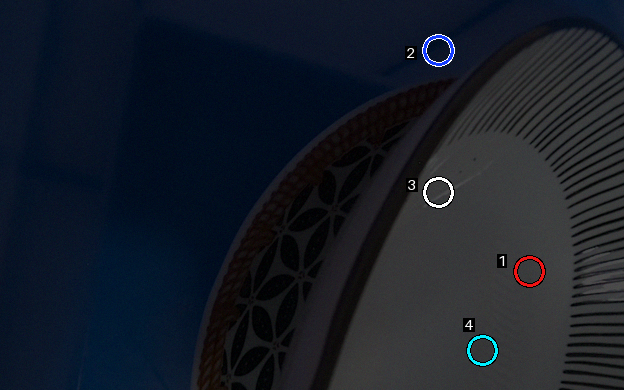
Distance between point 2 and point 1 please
About 3.1 inches, straight-line.

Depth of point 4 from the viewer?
6.3 inches.

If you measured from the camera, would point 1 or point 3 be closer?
The nearer one is point 3.

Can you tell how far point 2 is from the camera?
6.3 inches or so.

